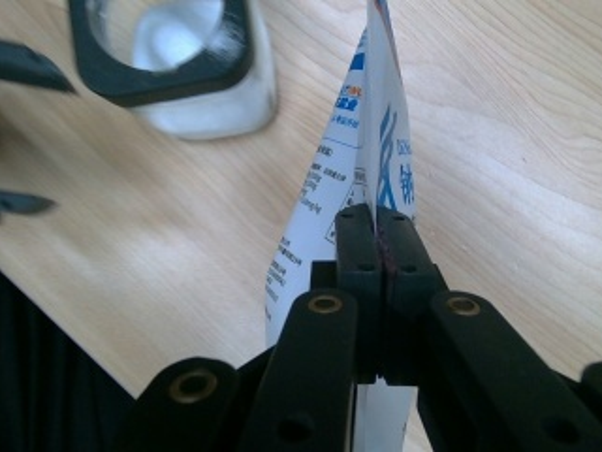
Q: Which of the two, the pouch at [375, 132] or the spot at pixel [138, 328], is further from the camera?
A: the spot at pixel [138, 328]
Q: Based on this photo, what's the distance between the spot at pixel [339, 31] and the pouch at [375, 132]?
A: 15.8 centimeters
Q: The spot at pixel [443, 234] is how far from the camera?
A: 23.3 centimeters
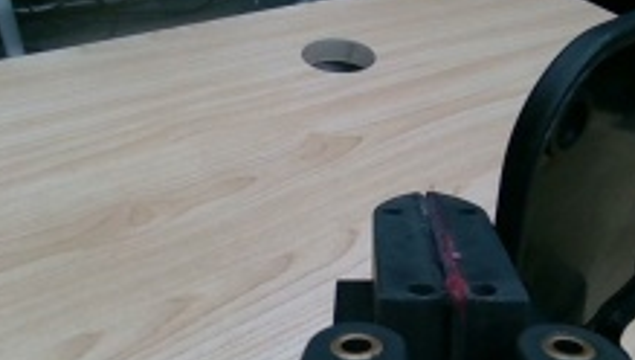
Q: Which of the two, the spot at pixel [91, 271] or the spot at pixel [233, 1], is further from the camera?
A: the spot at pixel [233, 1]
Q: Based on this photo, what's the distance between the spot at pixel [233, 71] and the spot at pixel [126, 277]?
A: 17.9 centimeters
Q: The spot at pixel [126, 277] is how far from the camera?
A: 26.2 centimeters
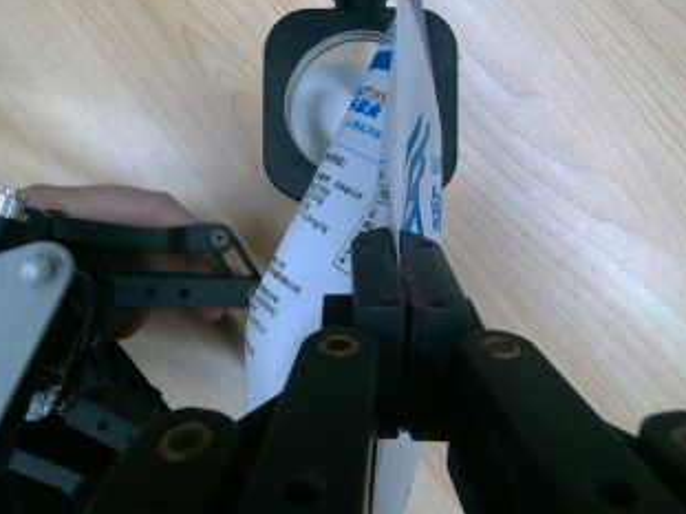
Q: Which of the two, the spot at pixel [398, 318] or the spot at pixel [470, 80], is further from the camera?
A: the spot at pixel [470, 80]
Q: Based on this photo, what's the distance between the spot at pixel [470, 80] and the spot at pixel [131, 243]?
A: 19.4 centimeters
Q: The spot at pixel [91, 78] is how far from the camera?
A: 26.8 centimeters
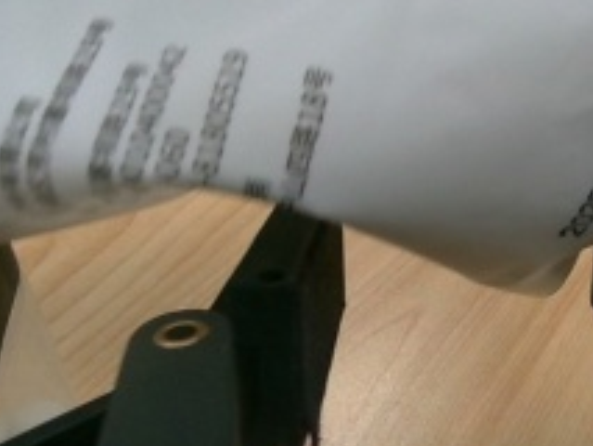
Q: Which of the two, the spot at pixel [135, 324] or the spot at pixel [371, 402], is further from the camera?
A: the spot at pixel [135, 324]
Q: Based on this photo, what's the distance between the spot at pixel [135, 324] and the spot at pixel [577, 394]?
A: 13.9 centimeters
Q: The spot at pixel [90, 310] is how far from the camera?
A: 21.2 centimeters
